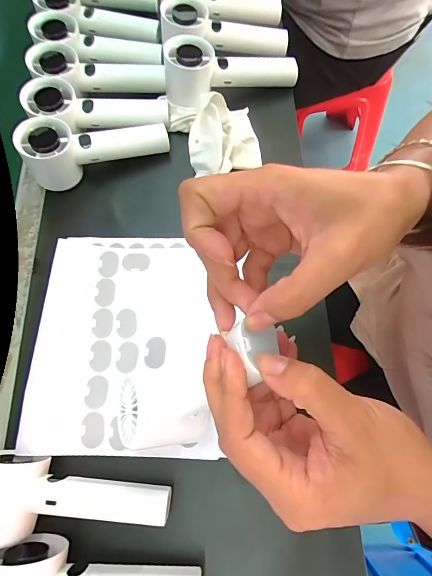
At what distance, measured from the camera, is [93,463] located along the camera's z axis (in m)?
0.285

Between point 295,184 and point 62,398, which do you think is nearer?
point 295,184

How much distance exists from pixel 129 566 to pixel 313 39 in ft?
2.884

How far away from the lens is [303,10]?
2.157ft

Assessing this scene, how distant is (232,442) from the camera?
147 millimetres

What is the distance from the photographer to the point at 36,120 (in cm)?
36.0

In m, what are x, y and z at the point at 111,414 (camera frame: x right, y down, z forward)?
(-0.094, 0.113, 0.300)

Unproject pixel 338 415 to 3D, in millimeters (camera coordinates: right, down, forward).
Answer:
(53, 55, 145)

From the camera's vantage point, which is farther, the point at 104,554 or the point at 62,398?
the point at 62,398

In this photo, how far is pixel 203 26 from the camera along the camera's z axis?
1.354 feet

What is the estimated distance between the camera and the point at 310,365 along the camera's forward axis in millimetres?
154

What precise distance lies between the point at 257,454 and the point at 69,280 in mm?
265

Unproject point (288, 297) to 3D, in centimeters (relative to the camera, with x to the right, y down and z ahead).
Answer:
(3.3, 0.4, 15.1)

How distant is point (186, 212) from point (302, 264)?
0.058 meters

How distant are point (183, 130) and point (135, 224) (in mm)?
135

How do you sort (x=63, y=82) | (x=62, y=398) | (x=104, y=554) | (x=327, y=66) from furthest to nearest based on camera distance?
1. (x=327, y=66)
2. (x=63, y=82)
3. (x=62, y=398)
4. (x=104, y=554)

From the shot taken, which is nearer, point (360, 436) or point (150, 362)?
point (360, 436)

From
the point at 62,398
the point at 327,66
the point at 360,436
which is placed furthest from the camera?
the point at 327,66

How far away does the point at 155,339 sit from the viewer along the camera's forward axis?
0.323 metres

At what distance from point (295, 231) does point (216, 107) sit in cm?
28.0

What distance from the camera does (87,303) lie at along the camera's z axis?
1.087 feet

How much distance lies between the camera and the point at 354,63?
2.261 feet

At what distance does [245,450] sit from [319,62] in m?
0.799
